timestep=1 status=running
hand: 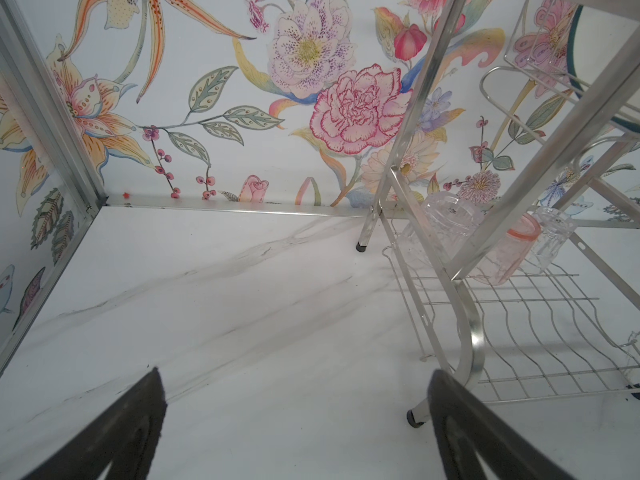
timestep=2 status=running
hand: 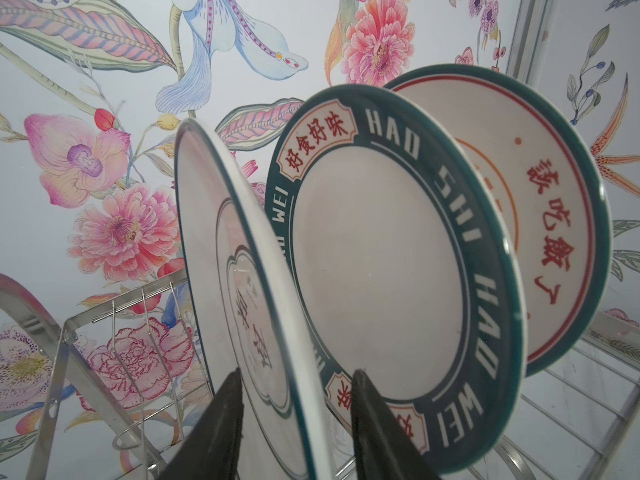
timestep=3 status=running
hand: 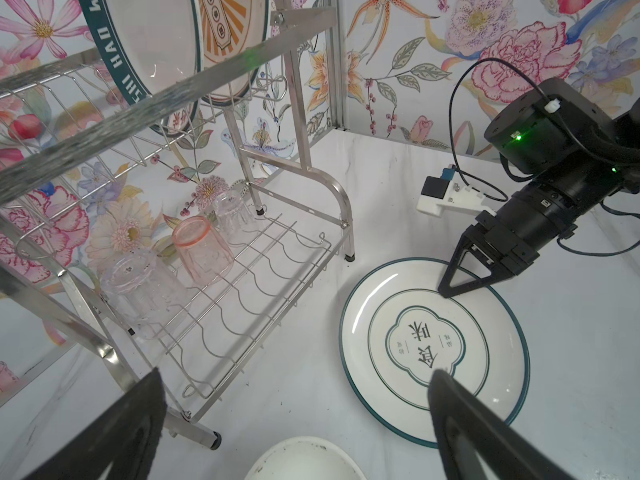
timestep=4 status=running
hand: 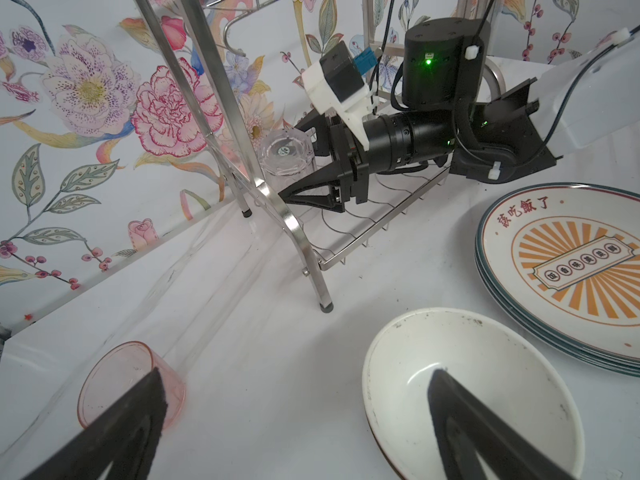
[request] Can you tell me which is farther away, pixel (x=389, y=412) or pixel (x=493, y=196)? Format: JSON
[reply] {"estimate": "pixel (x=493, y=196)"}
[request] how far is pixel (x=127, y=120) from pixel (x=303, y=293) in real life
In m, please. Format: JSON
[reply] {"estimate_m": 0.367}
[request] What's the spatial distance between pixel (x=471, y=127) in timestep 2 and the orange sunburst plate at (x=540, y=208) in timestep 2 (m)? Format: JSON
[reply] {"estimate_m": 0.055}
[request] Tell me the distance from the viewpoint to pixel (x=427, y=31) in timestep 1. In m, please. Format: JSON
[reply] {"estimate_m": 0.372}
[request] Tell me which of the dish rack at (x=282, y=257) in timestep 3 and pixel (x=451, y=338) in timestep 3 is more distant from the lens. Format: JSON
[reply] {"estimate": "dish rack at (x=282, y=257) in timestep 3"}
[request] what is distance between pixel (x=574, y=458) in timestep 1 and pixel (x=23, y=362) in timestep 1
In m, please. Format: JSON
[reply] {"estimate_m": 0.586}
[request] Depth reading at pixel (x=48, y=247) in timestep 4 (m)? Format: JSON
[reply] {"estimate_m": 0.404}
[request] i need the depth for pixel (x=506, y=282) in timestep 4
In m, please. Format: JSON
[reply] {"estimate_m": 0.305}
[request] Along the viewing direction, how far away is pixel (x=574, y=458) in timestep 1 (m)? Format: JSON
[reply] {"estimate_m": 0.314}
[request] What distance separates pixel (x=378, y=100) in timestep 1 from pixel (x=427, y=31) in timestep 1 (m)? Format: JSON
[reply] {"estimate_m": 0.096}
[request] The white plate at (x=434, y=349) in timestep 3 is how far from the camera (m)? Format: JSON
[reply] {"estimate_m": 0.364}
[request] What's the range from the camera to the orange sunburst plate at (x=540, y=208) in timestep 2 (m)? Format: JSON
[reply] {"estimate_m": 0.146}
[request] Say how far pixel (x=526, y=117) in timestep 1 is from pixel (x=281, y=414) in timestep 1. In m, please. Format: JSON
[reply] {"estimate_m": 0.578}
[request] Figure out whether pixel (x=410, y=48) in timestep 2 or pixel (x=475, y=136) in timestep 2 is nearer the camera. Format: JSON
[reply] {"estimate": "pixel (x=475, y=136) in timestep 2"}
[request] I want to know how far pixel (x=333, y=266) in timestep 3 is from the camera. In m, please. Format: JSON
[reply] {"estimate_m": 0.469}
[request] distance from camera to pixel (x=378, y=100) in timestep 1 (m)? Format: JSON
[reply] {"estimate_m": 0.424}
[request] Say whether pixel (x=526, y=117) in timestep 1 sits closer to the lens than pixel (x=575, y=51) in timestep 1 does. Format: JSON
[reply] {"estimate": false}
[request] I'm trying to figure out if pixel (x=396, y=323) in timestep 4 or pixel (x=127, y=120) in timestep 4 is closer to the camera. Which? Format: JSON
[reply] {"estimate": "pixel (x=396, y=323) in timestep 4"}
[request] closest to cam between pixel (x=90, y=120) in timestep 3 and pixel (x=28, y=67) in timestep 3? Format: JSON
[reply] {"estimate": "pixel (x=28, y=67) in timestep 3"}
